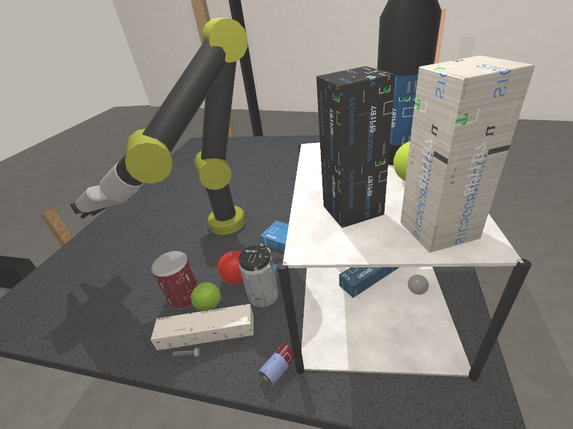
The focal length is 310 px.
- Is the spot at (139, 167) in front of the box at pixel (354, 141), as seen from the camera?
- no
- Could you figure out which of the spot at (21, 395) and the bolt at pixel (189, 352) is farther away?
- the spot at (21, 395)
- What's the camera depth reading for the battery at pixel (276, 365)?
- about 52.5 cm
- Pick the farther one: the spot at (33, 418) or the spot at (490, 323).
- the spot at (33, 418)
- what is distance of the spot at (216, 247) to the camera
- about 84.6 cm
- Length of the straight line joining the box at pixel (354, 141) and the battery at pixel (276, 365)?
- about 38.4 cm
